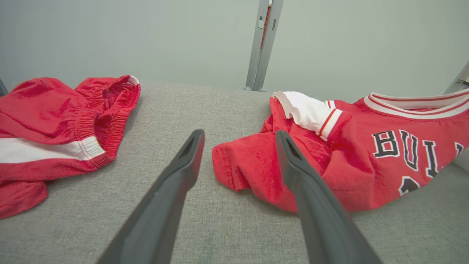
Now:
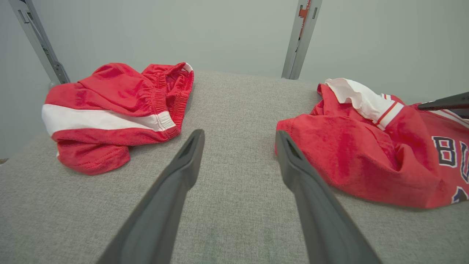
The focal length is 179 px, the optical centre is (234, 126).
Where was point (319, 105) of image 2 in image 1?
[268, 121]
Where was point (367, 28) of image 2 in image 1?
[322, 40]
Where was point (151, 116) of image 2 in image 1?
[73, 143]
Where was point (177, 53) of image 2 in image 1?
[135, 62]
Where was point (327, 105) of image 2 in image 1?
[276, 119]
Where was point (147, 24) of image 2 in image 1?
[99, 30]
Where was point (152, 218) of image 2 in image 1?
on the gripper
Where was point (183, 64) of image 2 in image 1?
[127, 77]
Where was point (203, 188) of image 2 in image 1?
hidden
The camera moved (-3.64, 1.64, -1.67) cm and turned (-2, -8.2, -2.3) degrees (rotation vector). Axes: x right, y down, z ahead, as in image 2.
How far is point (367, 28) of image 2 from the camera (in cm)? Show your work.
In image 1: (322, 40)
Lens distortion: too large to triangulate
Estimated depth ≈ 60.6 cm
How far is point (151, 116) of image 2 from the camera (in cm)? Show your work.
In image 1: (73, 143)
Lens distortion: too large to triangulate
Estimated depth ≈ 20.9 cm
